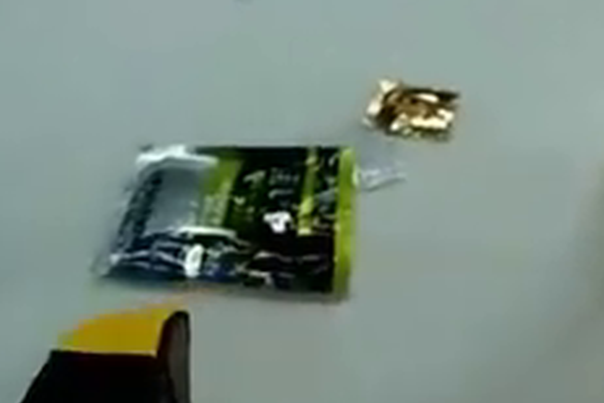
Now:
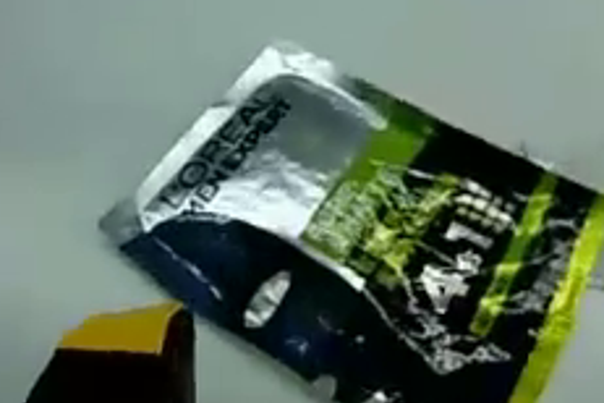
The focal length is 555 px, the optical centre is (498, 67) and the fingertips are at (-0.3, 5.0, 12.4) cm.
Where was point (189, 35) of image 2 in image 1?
[80, 164]
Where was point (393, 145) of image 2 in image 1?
[225, 169]
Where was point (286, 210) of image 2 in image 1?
[184, 219]
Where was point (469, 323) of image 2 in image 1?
[297, 230]
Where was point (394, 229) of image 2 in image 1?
[241, 205]
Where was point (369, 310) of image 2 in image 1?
[245, 243]
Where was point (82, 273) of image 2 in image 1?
[80, 304]
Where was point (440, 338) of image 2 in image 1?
[285, 241]
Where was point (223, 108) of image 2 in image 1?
[129, 191]
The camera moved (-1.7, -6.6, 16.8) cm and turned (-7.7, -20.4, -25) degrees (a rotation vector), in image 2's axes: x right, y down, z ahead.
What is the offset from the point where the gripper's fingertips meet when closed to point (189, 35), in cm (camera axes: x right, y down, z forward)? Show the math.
Same point in image 1: (80, 164)
Lens distortion: too large to triangulate
Depth by eye ≈ 22.8 cm
Right of the camera ≈ -14.3 cm
Down from the camera ≈ -1.5 cm
Offset = (right, down, depth) − fingertips = (-14.3, -1.5, 22.8) − (-0.3, 5.0, 12.4) = (-14.0, -6.5, 10.4) cm
Between the fingers? no
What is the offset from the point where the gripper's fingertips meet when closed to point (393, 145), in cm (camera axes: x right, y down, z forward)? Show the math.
Same point in image 1: (225, 169)
Lens distortion: noticeable, but triangulation still works here
Corrected for the turn = (225, 169) rotated by (7.7, 20.4, 25) degrees = (437, 17)
Disparity in y = 17 − 145 = -128 px
Pixels from centre = 17 − 67 = -50 px
Depth = (focal length × move down − pixels from centre × move ahead) ÷ disparity = (555 × (-6.6) − (-50) × 16.8) ÷ (-128) = (-3663 − (-840)) ÷ (-128) = -2823 ÷ (-128) = 22.1 cm
Right of the camera = (x − centre x) × depth ÷ focal length = (393 − 498) × 22.1 ÷ 555 = -4.2 cm
Down from the camera = (y − centre y) × depth ÷ focal length = (145 − 67) × 22.1 ÷ 555 = 3.1 cm
Offset = (right, down, depth) − fingertips = (-4.2, 3.1, 22.1) − (-0.3, 5.0, 12.4) = (-3.9, -1.9, 9.7) cm
Between the fingers? no
